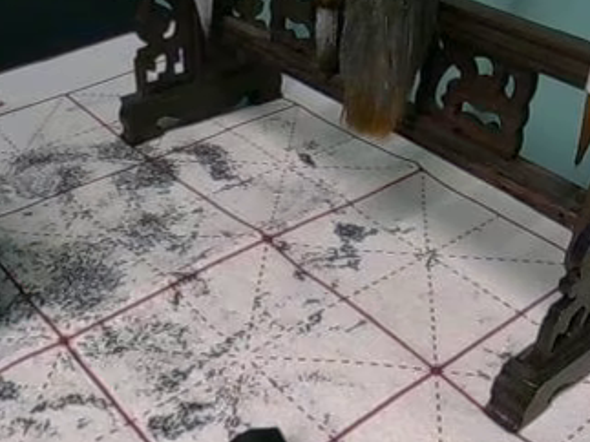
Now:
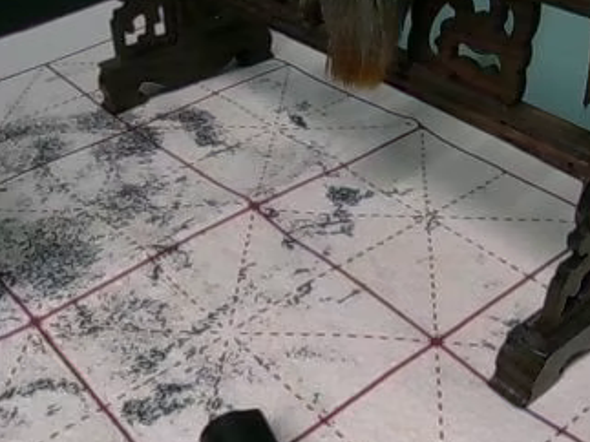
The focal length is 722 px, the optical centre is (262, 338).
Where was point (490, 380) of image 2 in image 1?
[485, 407]
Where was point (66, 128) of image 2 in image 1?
[87, 157]
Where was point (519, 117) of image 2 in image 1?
[516, 170]
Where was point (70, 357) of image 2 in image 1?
[98, 374]
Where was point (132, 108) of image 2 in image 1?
[149, 140]
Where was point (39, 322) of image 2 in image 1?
[67, 341]
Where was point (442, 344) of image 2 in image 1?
[441, 373]
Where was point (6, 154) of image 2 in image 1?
[30, 179]
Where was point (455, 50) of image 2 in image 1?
[459, 106]
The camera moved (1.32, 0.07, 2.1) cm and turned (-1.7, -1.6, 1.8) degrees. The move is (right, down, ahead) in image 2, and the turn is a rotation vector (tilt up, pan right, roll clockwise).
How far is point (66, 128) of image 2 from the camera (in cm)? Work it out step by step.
Match in image 1: (87, 157)
Lens distortion: small
Corrected for the turn = (87, 157) rotated by (1.7, 1.6, -1.8) degrees = (101, 141)
Shift in x = 101 - 66 = 35 px
Pixels from centre = 101 - 262 = -161 px
Depth = (focal length × move right - pixels from centre × move ahead) / shift = (722 × 1.32 - (-161) × 2.1) / 35 = (953.04 - (-338.1)) / 35 = 1291.14 / 35 = 36.9 cm
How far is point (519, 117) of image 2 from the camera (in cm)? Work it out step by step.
Match in image 1: (516, 170)
Lens distortion: small
Corrected for the turn = (516, 170) rotated by (1.7, 1.6, -1.8) degrees = (535, 137)
Shift in y = 137 - 117 = 20 px
Pixels from centre = 137 - 338 = -201 px
Depth = (focal length × move down - pixels from centre × move ahead) / shift = (722 × 0.07 - (-201) × 2.1) / 20 = (50.54 - (-422.1)) / 20 = 472.64 / 20 = 23.6 cm
